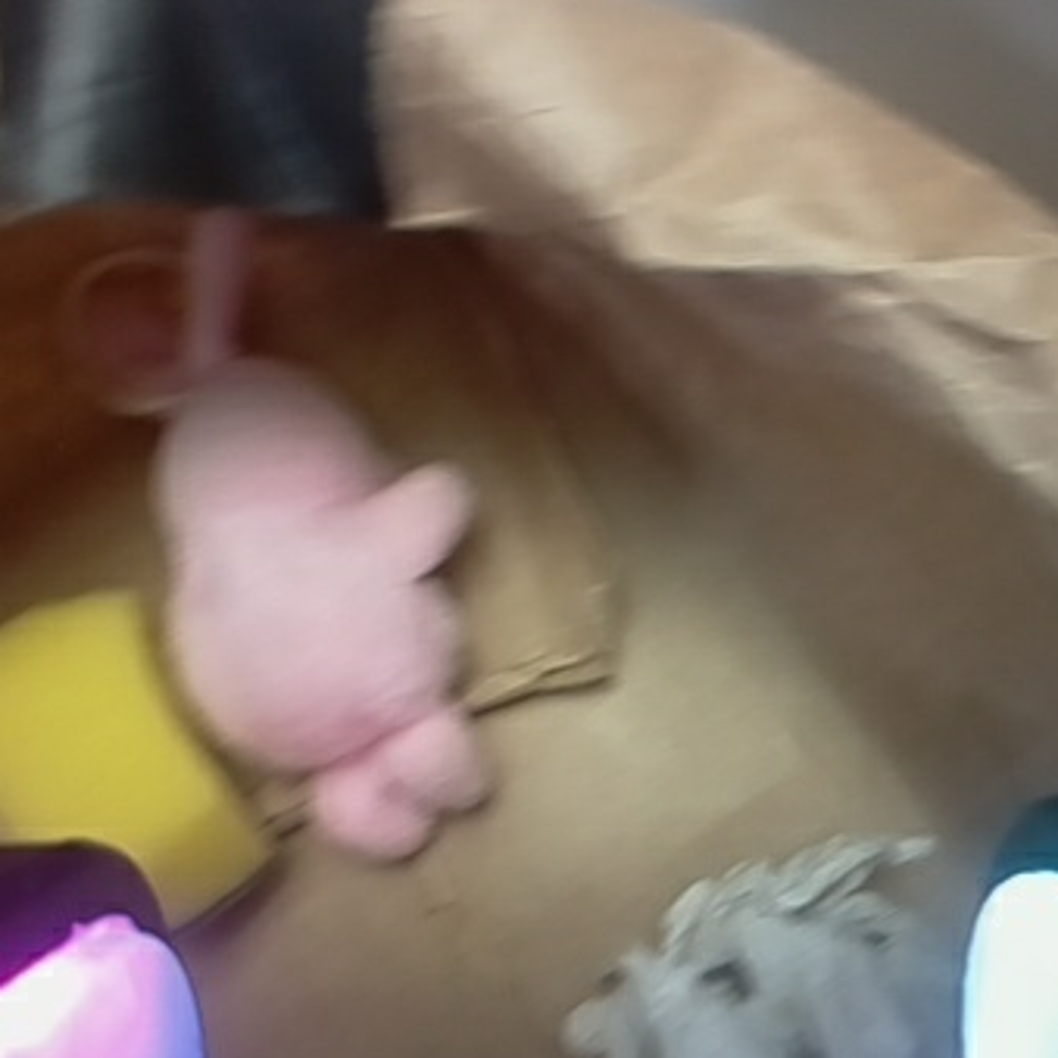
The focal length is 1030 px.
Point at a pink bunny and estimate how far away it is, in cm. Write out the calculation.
Position in the image: (310, 619)
Edge pixels: (173, 573), (467, 488)
Size in the image = √((467 − 173)² + (573 − 488)²) = 306 px
Actual size ≈ 4.5 cm
Distance = focal length × actual size / size in the image = 1030 × 4.5 / 306 = 15.1 cm
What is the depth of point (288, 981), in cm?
17.1
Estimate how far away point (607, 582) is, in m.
0.174
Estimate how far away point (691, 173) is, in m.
0.085
